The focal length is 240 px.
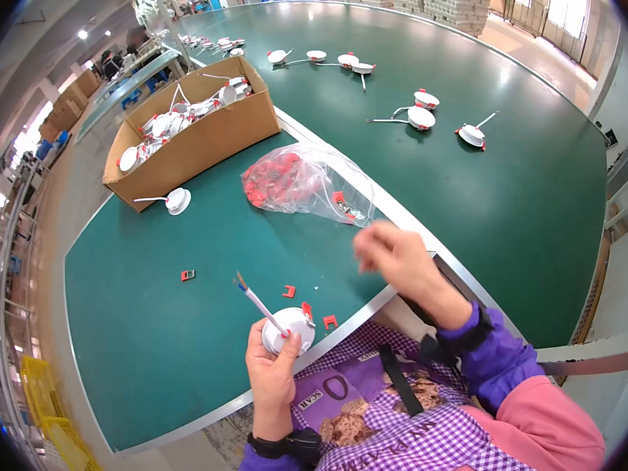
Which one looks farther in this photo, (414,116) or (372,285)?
(414,116)

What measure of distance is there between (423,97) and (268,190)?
485 mm

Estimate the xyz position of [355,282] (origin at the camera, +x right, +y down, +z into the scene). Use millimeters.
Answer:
(68, 76, 385)

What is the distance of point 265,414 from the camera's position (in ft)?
0.76

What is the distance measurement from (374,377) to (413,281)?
0.23 metres

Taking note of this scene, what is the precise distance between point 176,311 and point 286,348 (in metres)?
0.28

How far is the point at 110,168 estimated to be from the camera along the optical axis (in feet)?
1.46

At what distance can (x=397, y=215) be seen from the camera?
0.42 meters

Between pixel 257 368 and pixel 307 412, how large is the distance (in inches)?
8.05

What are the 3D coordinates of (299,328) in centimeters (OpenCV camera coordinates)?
(-1.8, 11.5, 28.1)

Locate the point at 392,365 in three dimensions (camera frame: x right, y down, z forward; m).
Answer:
(0.139, 0.234, 0.370)

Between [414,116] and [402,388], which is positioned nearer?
[402,388]

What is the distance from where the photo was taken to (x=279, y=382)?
0.24 metres

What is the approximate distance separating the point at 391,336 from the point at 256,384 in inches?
12.06

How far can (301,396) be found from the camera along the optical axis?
387 mm

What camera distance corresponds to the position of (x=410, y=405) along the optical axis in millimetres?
269

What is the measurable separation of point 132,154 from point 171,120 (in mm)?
174

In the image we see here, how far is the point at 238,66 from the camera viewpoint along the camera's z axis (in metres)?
0.62

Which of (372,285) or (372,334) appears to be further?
(372,334)

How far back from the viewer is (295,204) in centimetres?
43.9

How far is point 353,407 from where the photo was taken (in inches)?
12.38
